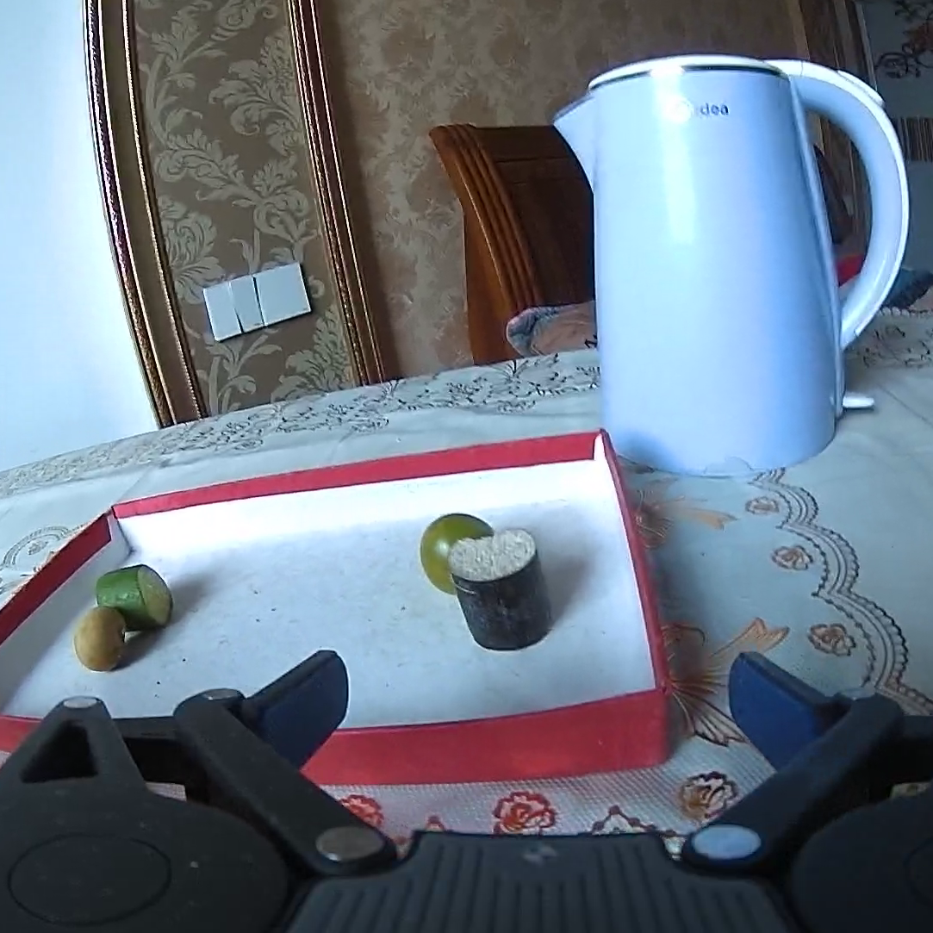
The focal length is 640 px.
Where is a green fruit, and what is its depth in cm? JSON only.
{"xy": [459, 526], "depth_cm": 25.6}
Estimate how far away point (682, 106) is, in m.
0.278
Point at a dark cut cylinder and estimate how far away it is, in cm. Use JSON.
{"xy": [497, 573], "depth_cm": 22.1}
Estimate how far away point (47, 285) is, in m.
0.737
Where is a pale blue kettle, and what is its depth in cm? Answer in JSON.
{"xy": [727, 328], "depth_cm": 32.1}
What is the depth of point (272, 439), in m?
0.527
